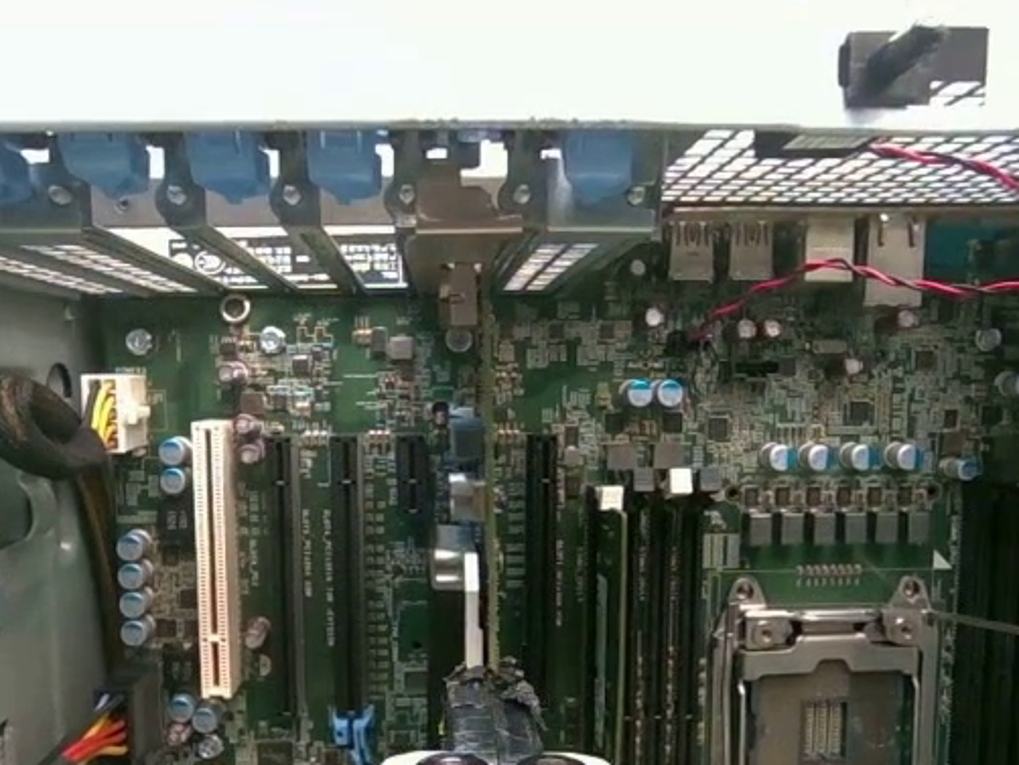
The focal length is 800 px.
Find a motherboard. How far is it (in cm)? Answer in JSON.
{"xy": [705, 522], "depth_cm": 25.8}
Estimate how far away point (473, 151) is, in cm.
14.0
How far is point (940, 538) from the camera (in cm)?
26.0
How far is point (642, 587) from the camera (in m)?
0.257
